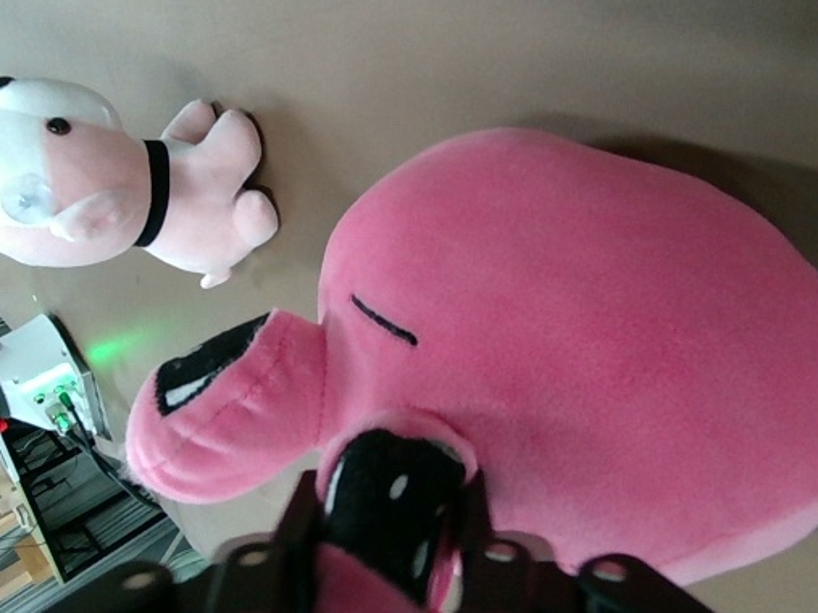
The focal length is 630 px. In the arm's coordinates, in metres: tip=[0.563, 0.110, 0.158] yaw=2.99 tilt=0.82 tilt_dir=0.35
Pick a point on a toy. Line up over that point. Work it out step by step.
Toy: at (605, 371)
Where the gripper would land: (658, 287)
Offset right in the picture: about 0.035 m (as if seen from straight overhead; perspective puts the point's pixel left of the landing spot)
Offset up in the picture: about 0.037 m (as if seen from straight overhead; perspective puts the point's pixel below the landing spot)
Picture right, in the arm's axes = (cos(yaw), sin(yaw)) = (cos(2.99), sin(2.99)) = (-0.989, 0.151)
Picture up, in the arm's axes = (-sin(yaw), cos(yaw)) = (-0.151, -0.989)
Move = offset right * picture right + offset up * picture up = 0.035 * (-0.989, 0.151) + 0.037 * (-0.151, -0.989) = (-0.040, -0.031) m
New position = tip + move = (0.563, 0.110) + (-0.040, -0.031) = (0.523, 0.079) m
Length of the move = sqrt((-0.040)^2 + (-0.031)^2) = 0.051 m
Lined up before moving (within 0.02 m)? 0.051 >= 0.02, so no
